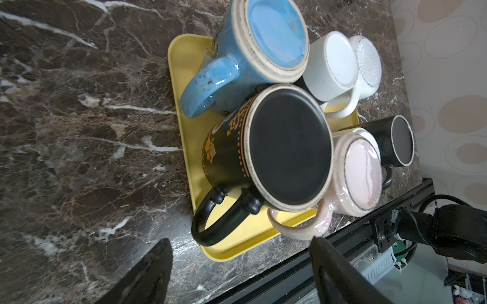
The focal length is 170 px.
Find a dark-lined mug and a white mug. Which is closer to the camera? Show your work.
Dark-lined mug: pixel (391, 130), depth ~ 26.5 cm
White mug: pixel (352, 194), depth ~ 16.8 cm
Comparison: 16.8 < 26.5
Closer: white mug
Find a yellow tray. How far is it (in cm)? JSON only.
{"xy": [188, 46], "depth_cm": 22.1}
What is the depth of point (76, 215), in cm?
16.1
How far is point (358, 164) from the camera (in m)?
0.179
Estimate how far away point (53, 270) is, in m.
0.150
